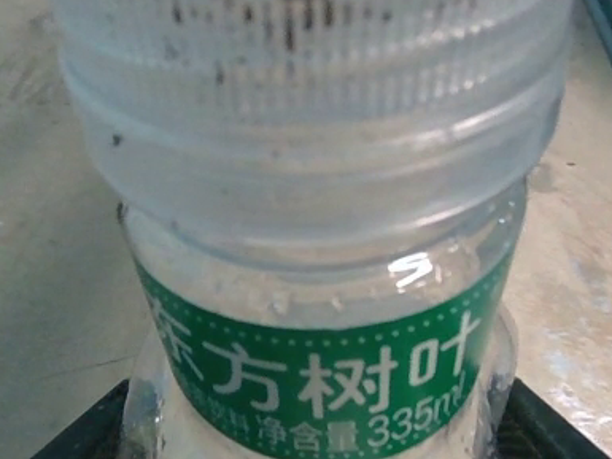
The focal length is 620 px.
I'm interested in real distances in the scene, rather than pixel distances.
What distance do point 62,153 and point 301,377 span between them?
0.236 meters

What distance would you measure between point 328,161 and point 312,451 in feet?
0.125

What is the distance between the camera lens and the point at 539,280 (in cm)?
23.8

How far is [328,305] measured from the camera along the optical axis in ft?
0.214

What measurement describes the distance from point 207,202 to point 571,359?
0.186 meters

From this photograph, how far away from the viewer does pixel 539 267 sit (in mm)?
243

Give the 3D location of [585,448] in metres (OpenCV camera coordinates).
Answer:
(0.032, 0.025, 0.070)

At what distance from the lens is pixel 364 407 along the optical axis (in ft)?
0.239

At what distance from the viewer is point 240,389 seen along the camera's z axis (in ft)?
0.239

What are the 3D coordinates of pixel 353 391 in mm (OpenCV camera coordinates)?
(5, 18, 71)

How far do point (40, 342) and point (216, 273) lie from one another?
16.2 centimetres

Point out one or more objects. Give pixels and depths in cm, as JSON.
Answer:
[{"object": "green-labelled bottle", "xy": [320, 370], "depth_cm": 6.8}]

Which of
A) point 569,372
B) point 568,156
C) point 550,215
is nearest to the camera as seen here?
point 569,372

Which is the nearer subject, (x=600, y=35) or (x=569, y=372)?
(x=569, y=372)

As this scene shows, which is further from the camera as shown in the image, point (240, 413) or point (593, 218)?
point (593, 218)

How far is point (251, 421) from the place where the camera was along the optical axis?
0.076 m

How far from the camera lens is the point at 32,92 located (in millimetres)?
304

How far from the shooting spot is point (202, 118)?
5.9cm
